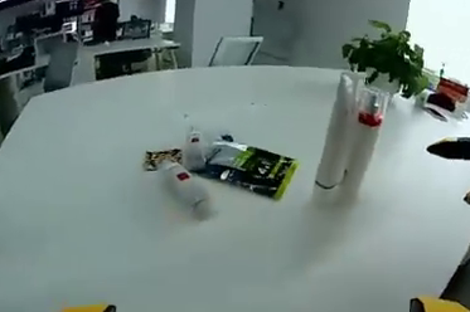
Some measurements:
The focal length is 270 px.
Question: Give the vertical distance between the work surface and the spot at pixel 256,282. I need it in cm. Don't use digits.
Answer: zero centimetres

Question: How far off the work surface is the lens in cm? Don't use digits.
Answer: twenty-three centimetres

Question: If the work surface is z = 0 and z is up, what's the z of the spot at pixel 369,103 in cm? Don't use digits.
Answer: fifteen centimetres

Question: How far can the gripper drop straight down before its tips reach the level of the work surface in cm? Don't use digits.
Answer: twelve centimetres

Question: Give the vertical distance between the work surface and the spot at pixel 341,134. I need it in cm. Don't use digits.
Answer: eleven centimetres

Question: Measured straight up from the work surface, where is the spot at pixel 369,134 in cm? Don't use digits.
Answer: eleven centimetres

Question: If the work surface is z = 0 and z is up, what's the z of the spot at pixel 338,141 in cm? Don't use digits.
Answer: ten centimetres

